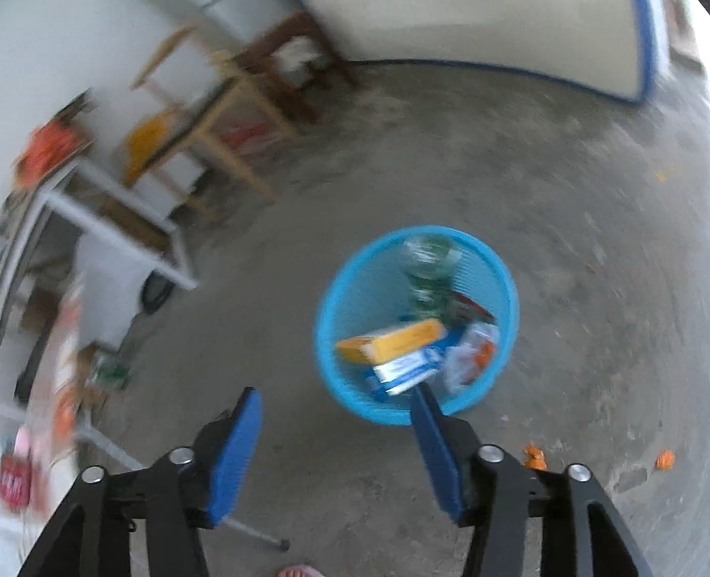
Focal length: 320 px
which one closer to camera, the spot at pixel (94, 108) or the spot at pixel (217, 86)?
The spot at pixel (217, 86).

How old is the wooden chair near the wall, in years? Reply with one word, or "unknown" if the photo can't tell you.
Unknown

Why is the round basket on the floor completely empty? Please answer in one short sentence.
It isn't empty; there are several items inside it.

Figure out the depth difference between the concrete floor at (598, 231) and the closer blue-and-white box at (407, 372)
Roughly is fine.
Approximately 0.08 m.

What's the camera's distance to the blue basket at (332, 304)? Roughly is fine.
Approximately 0.42 m.

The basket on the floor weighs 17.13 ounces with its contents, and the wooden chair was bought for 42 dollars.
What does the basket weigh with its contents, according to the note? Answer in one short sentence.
The basket weighs 17.13 ounces with its contents.

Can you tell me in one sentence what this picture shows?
A gripper with two blue-padded fingers is held above a grey concrete floor, facing a round plastic basket with a few items in it, with chairs and a metal-framed table off to the left.

